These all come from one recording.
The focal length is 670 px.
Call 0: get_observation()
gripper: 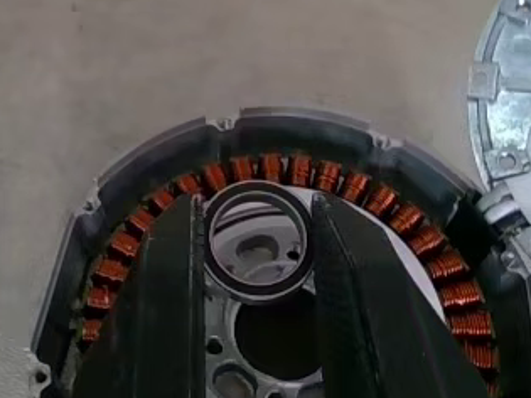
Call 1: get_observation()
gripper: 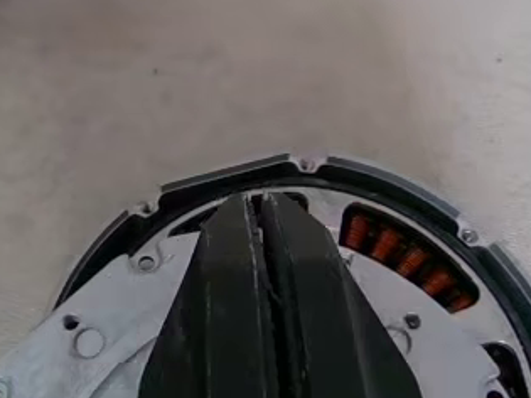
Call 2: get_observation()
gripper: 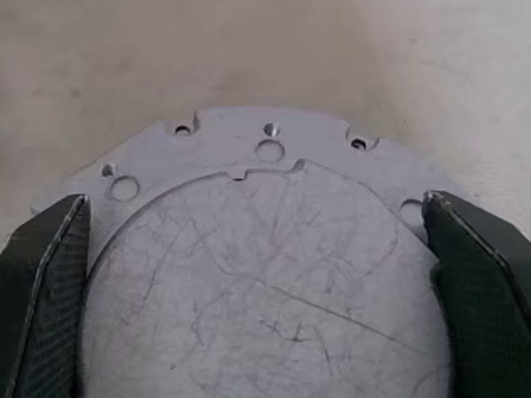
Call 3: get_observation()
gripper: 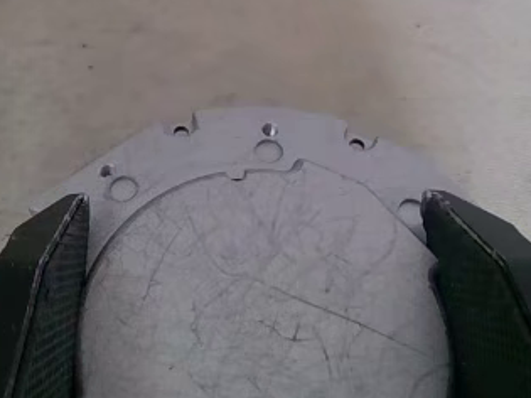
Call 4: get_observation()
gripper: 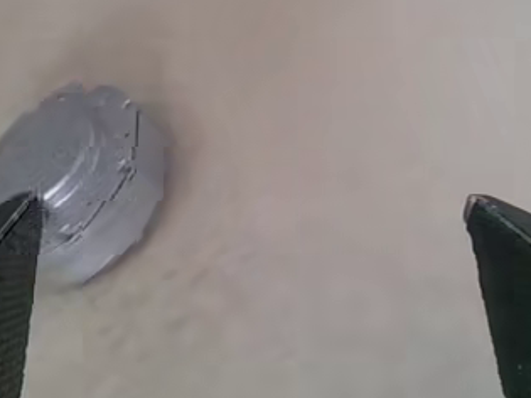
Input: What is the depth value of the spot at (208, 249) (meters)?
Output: It's about 0.251 m away.
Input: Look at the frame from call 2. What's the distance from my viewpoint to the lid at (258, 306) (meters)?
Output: Its depth is about 0.098 m.
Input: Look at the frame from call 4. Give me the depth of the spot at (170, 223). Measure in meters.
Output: Somewhere near 0.264 m.
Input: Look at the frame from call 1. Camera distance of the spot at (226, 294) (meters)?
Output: I'd say 0.075 m.
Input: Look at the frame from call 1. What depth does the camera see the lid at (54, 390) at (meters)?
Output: Approximately 0.089 m.
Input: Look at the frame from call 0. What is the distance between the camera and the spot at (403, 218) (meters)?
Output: 0.141 m or so.
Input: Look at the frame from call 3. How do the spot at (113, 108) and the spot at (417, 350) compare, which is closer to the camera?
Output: The spot at (417, 350).
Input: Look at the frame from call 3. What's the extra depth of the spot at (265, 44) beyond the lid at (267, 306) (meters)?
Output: The spot at (265, 44) is farther by 0.073 m.
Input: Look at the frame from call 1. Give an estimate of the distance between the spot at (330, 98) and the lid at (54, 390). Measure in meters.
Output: Approximately 0.109 m.
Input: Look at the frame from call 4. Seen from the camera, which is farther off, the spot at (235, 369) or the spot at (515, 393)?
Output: My answer is the spot at (235, 369).
